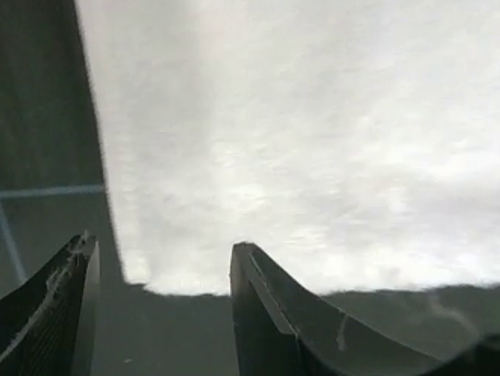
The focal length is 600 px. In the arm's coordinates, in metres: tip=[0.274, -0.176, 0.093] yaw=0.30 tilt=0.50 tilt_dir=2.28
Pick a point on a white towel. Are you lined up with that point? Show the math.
White towel: at (373, 35)
Going straight down, the gripper lands at: (200, 172)
Gap right in the image ≈ 0.049 m
Gap up in the image ≈ 0.049 m
Image right, in the arm's axes = (cos(yaw), sin(yaw)) = (cos(0.30), sin(0.30)) = (0.955, 0.296)
Image up, in the arm's axes = (-sin(yaw), cos(yaw)) = (-0.296, 0.955)
Move = gap right × image right + gap up × image up = 0.049 × (0.955, 0.296) + 0.049 × (-0.296, 0.955) = (0.032, 0.061) m
New position = tip + move = (0.274, -0.176) + (0.032, 0.061) = (0.306, -0.115) m
Distance to move = √(0.032² + 0.061²) = 0.069 m
Lined up (within 0.02 m)? 0.069 ≥ 0.02, so no
